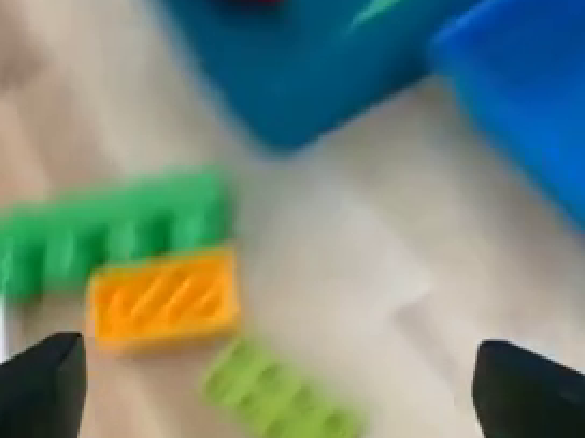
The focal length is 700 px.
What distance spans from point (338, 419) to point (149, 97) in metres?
0.196

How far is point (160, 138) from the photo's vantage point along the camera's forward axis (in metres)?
0.356

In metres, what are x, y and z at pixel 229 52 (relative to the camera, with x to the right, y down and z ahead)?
(-0.034, -0.087, 0.369)

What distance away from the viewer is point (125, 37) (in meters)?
0.390

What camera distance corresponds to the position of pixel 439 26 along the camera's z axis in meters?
0.299

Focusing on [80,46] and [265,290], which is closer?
[265,290]

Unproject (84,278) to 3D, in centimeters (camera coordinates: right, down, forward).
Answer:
(-9.7, 2.7, 31.5)

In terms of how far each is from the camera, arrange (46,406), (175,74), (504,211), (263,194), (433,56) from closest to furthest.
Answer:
(46,406), (433,56), (504,211), (263,194), (175,74)

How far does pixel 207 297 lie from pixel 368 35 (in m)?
0.124

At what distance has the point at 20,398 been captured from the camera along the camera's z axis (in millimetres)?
77

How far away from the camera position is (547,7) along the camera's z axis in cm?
29.4

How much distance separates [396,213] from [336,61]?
7.4 cm

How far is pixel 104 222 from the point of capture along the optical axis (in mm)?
313

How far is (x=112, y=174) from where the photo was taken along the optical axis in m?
0.353

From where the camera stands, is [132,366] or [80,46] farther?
[80,46]

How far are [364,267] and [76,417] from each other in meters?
0.217

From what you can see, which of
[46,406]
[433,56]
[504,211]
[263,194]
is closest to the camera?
[46,406]

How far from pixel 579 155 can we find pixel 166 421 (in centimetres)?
20.7

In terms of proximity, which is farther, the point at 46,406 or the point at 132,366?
the point at 132,366

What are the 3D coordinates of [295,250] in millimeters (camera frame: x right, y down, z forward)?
(1, 14, 317)

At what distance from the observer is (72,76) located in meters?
0.386

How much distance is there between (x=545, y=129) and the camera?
313 mm

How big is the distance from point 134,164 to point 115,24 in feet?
0.314
